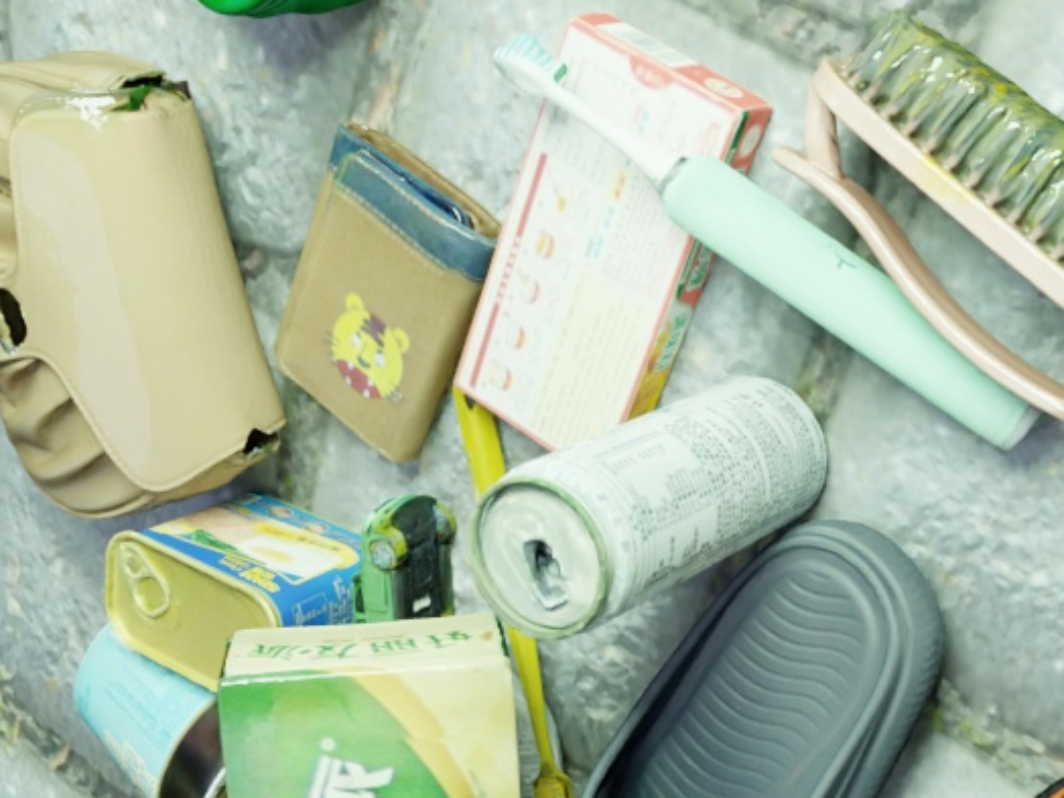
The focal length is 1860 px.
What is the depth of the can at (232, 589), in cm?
82.6
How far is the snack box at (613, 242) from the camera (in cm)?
69.4
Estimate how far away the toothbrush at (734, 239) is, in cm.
62.9
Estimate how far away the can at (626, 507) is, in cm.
64.0
